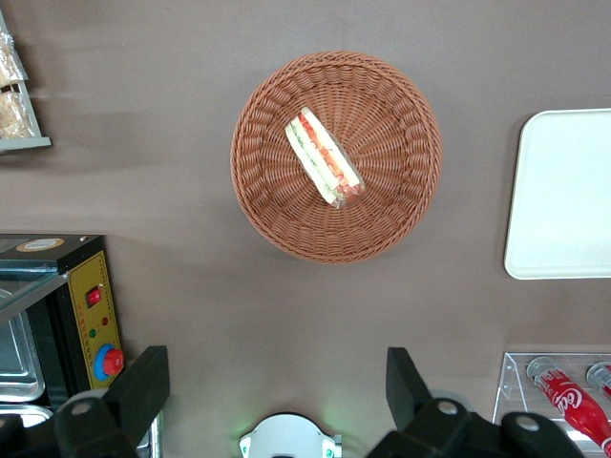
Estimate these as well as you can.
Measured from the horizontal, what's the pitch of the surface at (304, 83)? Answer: 61 degrees
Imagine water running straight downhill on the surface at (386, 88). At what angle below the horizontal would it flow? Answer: 66 degrees
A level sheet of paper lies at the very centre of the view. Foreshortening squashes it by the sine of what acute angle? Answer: 73 degrees
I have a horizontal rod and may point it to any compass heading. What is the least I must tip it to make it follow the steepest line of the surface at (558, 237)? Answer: 0 degrees
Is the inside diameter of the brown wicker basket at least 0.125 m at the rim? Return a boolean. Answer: true
